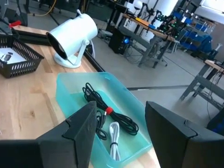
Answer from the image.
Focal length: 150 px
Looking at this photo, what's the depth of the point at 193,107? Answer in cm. 280.9 centimeters.
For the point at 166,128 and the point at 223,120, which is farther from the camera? The point at 223,120.
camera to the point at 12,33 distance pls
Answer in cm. 56.1 centimeters.
